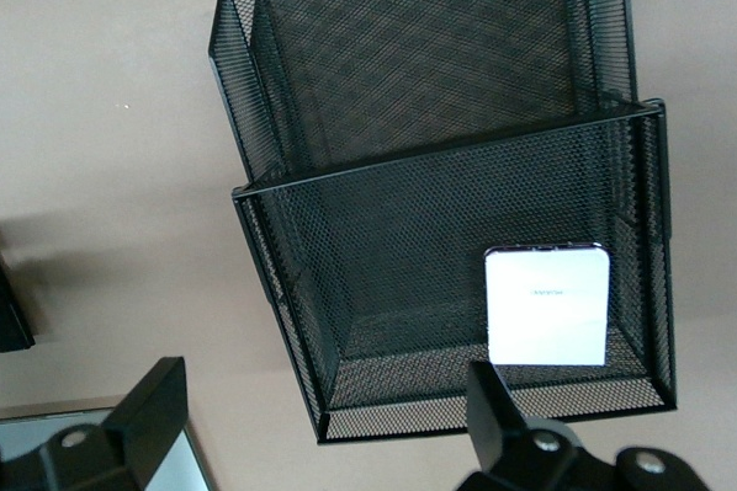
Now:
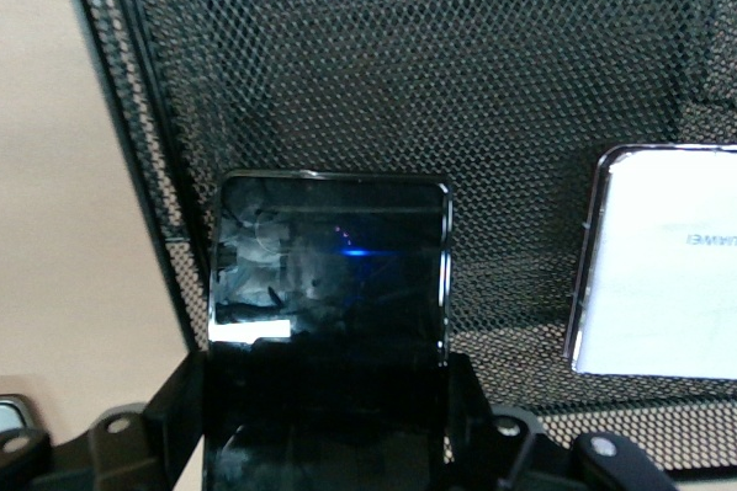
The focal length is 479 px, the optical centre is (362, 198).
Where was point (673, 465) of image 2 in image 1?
[555, 416]
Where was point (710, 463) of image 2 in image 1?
[575, 413]
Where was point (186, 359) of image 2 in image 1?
on the gripper
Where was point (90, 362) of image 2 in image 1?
[220, 378]
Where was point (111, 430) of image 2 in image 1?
on the gripper
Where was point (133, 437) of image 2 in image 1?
on the gripper
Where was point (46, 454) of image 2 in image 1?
on the gripper
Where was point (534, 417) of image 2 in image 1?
on the gripper
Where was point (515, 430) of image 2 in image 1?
on the gripper
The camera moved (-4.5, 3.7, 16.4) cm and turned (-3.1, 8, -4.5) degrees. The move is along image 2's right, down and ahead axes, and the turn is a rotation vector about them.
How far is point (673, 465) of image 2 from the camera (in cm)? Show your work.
In image 1: (555, 416)
Lens distortion: small
With the camera's turn undone = (555, 416) rotated by (3.1, -8, 4.5) degrees = (462, 388)
Shift in x = 462 - 673 = -211 px
Pixels from centre = 462 - 362 = 100 px
Depth = (focal length × move right - pixels from centre × move ahead) / shift = (479 × (-4.5) - 100 × 16.4) / (-211) = (-2155.5 - 1640) / (-211) = -3795.5 / (-211) = 18.0 cm
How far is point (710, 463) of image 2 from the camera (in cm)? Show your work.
In image 1: (575, 413)
Lens distortion: small
With the camera's turn undone = (575, 413) rotated by (3.1, -8, 4.5) degrees = (480, 386)
Shift in x = 480 - 710 = -230 px
Pixels from centre = 480 - 362 = 118 px
Depth = (focal length × move right - pixels from centre × move ahead) / shift = (479 × (-4.5) - 118 × 16.4) / (-230) = (-2155.5 - 1935.2) / (-230) = -4090.7 / (-230) = 17.8 cm
